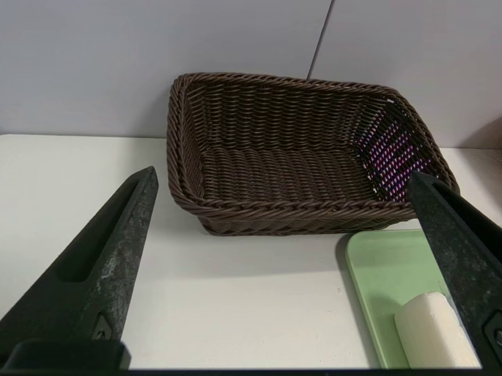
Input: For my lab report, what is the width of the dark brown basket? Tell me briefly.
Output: Around 19.1 cm across.
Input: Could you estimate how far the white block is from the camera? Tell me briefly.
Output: Somewhere near 29.2 cm.
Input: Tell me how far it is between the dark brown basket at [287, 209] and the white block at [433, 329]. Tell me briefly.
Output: Close to 16.6 cm.
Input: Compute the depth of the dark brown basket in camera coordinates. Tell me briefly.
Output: Roughly 29.6 cm.
